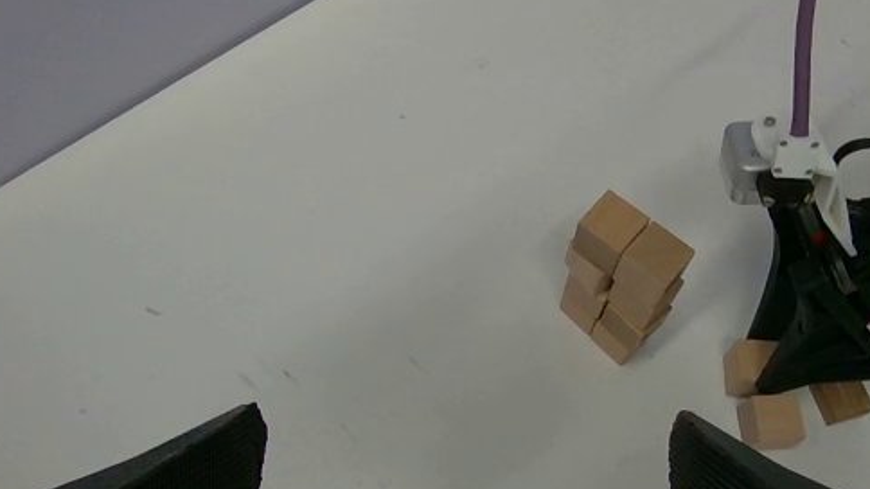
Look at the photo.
Quick check: the plain cube at column 770, row 419 wider than 3 inches?
no

